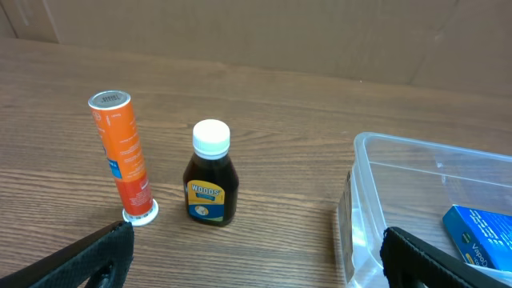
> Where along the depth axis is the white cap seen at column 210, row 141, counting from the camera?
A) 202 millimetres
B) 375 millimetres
A
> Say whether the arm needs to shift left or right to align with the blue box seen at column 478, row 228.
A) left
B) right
B
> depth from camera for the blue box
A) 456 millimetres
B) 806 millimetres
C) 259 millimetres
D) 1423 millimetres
C
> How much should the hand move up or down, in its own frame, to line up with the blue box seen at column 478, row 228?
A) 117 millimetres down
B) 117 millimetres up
A
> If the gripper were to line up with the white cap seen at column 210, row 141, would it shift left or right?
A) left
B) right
A
